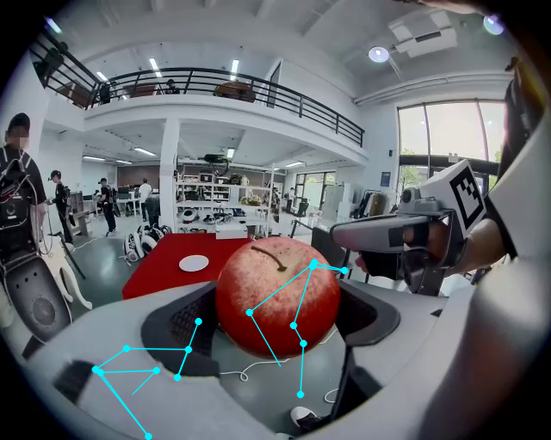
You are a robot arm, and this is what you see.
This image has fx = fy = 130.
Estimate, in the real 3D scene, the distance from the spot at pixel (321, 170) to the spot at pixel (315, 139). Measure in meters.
3.02
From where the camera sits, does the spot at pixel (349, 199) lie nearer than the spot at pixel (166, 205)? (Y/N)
N
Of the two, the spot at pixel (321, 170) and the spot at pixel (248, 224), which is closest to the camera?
spot at pixel (248, 224)
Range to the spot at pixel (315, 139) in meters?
2.85
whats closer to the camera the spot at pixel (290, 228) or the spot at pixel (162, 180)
spot at pixel (162, 180)
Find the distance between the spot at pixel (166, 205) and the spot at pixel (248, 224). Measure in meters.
1.70
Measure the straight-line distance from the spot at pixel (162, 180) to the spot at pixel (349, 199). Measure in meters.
5.04
